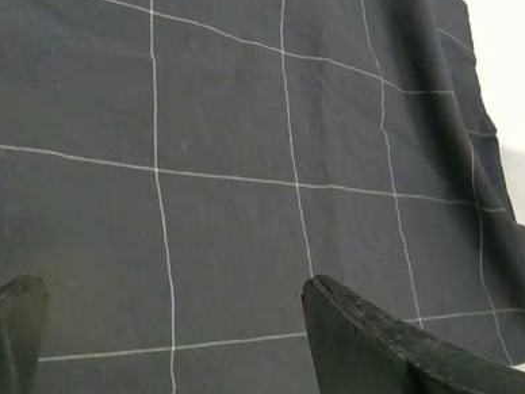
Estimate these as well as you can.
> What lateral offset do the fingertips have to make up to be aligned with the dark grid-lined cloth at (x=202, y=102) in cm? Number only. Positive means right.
+1.0
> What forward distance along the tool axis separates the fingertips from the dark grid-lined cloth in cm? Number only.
15.4
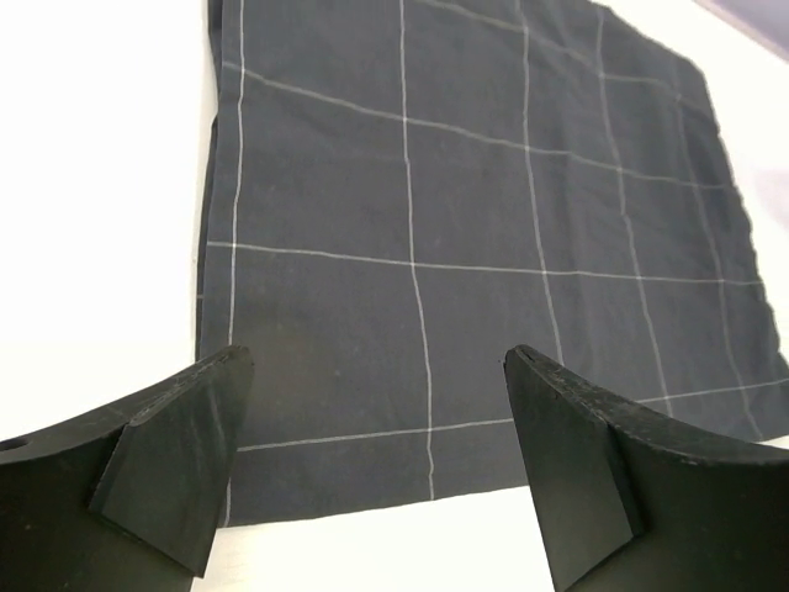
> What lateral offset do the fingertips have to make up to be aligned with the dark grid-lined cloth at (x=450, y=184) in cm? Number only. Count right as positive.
+3.8
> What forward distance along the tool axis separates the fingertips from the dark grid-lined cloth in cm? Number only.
15.4
